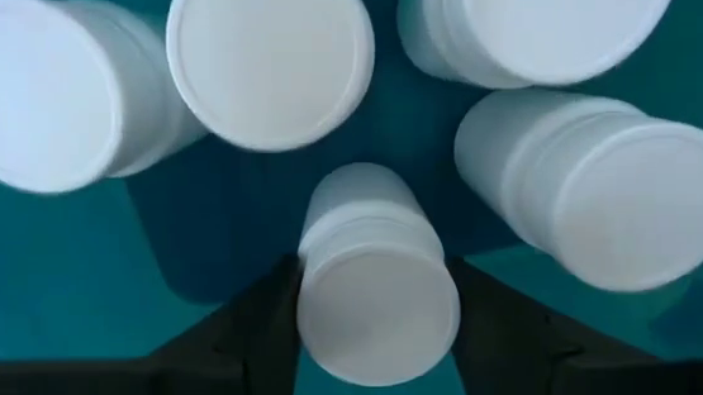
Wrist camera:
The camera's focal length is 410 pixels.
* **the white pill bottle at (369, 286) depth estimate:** 8.4 centimeters
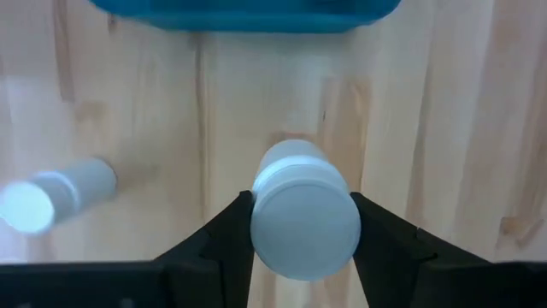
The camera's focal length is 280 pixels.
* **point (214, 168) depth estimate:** 24.7 centimeters
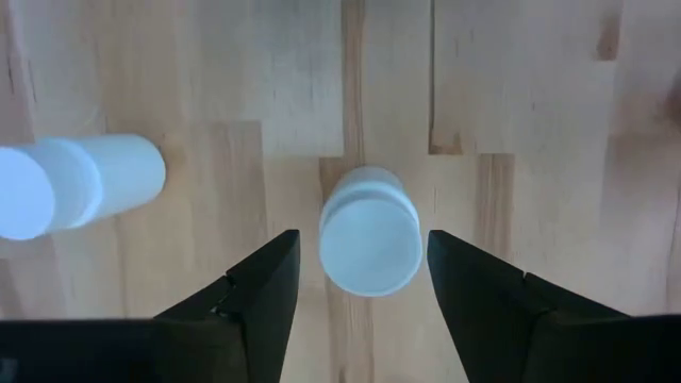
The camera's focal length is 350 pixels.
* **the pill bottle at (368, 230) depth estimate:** 11.5 centimeters
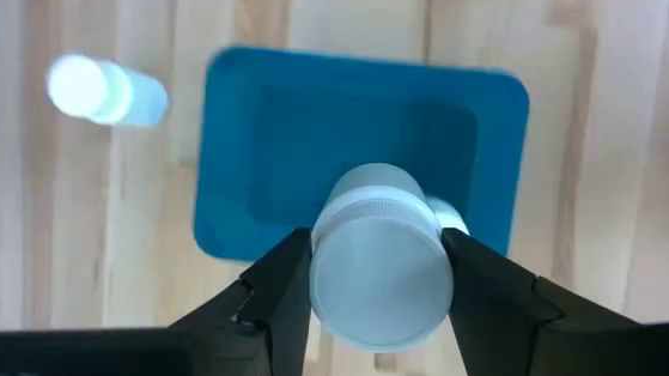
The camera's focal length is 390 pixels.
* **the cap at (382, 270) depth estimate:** 9.3 centimeters
